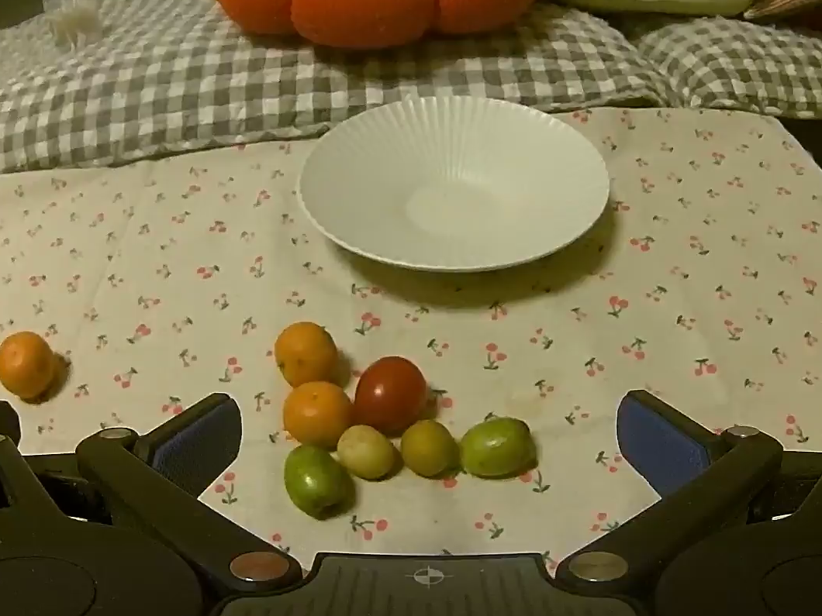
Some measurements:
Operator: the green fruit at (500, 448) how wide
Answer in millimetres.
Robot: Roughly 35 millimetres
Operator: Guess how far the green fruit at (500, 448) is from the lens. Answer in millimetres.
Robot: Roughly 252 millimetres
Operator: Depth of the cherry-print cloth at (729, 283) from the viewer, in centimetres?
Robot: Roughly 34.9 centimetres
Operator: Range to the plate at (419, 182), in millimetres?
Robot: Roughly 432 millimetres
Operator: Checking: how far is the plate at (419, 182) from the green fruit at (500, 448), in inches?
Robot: Roughly 9.2 inches
